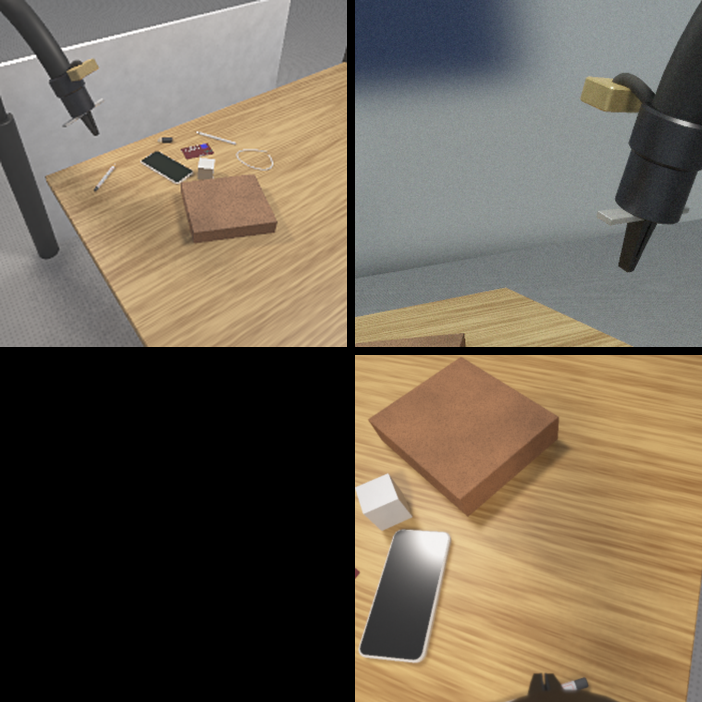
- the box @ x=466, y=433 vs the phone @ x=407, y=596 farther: the box
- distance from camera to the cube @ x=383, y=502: 0.326 m
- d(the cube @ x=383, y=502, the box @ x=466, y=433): 0.131 m
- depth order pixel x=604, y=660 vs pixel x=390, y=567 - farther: pixel x=390, y=567
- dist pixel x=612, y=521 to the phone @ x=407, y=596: 0.245 m
